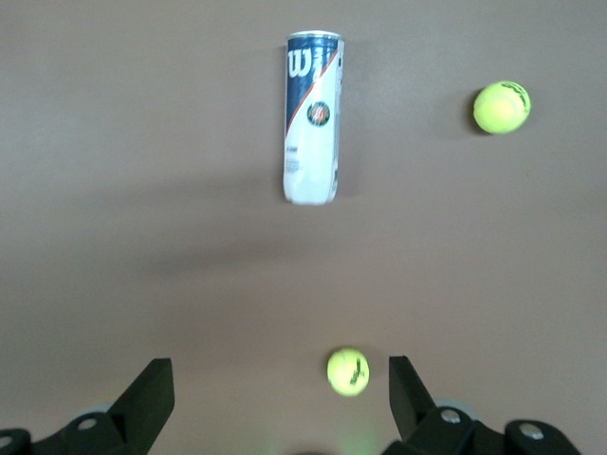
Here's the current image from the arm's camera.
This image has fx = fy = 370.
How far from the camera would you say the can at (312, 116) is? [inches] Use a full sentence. The camera is separated from the can at (312, 116) by 17.9 inches.
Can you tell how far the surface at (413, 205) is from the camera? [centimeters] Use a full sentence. The depth of the surface at (413, 205) is 55.0 centimeters.
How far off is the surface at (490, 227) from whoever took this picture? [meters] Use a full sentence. The surface at (490, 227) sits 0.558 meters from the camera.
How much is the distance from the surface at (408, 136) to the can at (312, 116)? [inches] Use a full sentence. The segment joining the surface at (408, 136) and the can at (312, 116) has a length of 6.1 inches.
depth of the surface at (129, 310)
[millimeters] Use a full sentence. From the viewpoint of this photo, the surface at (129, 310) is 600 millimeters away.
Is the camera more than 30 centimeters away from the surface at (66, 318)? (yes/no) Yes.
